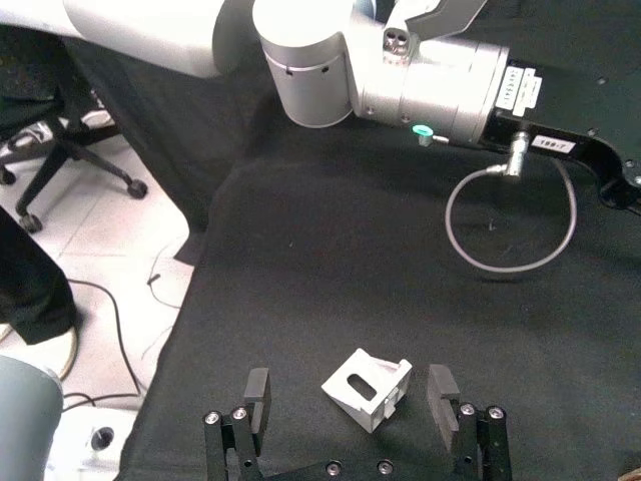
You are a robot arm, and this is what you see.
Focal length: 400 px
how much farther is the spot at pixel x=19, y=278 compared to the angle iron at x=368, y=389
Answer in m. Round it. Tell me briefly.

Around 0.73m deeper.

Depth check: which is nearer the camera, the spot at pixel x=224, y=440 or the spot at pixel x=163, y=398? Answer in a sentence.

Pretty sure it's the spot at pixel x=224, y=440.

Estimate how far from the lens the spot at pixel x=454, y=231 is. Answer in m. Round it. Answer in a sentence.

It's about 0.33m away.

